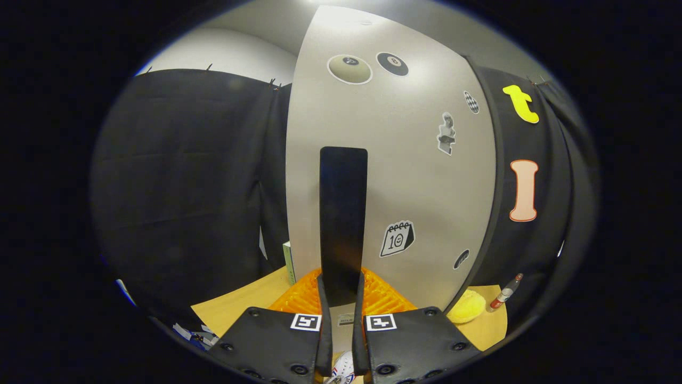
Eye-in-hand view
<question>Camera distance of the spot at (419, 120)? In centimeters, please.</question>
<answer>approx. 14.4 cm</answer>
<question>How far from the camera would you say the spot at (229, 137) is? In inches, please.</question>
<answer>approx. 28.3 in</answer>
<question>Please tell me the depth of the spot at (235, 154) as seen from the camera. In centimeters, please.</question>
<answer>approx. 76.1 cm</answer>
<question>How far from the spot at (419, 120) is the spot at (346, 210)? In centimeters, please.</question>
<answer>approx. 12.3 cm</answer>
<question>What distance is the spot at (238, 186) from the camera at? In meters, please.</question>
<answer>approx. 0.803 m</answer>
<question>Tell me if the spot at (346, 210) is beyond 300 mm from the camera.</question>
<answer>no</answer>
